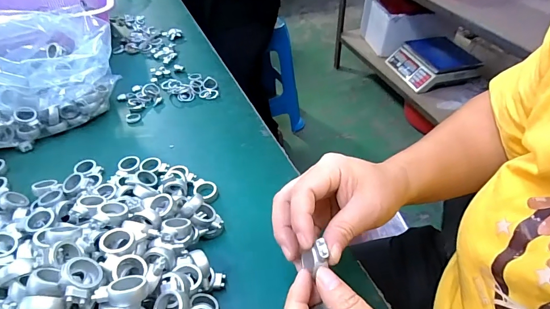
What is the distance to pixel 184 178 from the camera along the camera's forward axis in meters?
0.389

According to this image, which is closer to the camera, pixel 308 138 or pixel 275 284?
pixel 275 284

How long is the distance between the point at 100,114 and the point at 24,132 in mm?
95

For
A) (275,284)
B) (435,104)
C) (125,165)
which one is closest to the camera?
(275,284)

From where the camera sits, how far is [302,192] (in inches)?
9.79

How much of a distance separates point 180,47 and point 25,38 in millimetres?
252

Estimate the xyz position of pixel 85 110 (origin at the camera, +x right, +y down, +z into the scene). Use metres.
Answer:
(-0.267, -0.061, 0.485)

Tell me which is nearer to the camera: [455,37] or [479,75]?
[479,75]

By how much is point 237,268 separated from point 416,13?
1445mm

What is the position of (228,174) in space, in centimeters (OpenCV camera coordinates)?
(-5.7, 2.5, 41.7)

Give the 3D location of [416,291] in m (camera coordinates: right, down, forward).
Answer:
(0.178, 0.172, 0.423)

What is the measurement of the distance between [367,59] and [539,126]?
1455mm

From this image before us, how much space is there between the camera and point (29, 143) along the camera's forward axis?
45.6 centimetres

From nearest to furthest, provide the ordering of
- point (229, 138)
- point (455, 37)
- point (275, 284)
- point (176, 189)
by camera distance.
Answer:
1. point (275, 284)
2. point (176, 189)
3. point (229, 138)
4. point (455, 37)

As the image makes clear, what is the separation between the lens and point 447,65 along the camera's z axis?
1.329 m

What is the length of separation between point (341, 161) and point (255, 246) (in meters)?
0.132

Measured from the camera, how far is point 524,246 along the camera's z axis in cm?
19.6

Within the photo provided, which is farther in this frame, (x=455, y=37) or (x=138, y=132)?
(x=455, y=37)

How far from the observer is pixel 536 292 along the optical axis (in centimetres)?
17.6

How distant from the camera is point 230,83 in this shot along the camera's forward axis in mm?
558

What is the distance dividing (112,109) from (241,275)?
344 mm

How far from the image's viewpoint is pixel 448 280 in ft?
1.045

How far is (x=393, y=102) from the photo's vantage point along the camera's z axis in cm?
156.4
